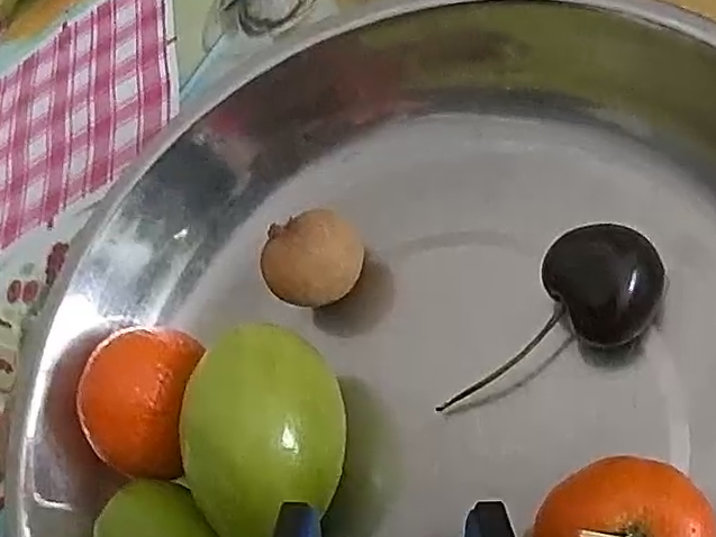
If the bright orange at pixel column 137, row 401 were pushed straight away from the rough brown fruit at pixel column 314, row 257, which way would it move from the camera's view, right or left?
left
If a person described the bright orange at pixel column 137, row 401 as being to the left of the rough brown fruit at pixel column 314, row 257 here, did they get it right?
yes
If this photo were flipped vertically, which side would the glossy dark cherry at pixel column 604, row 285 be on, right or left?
right
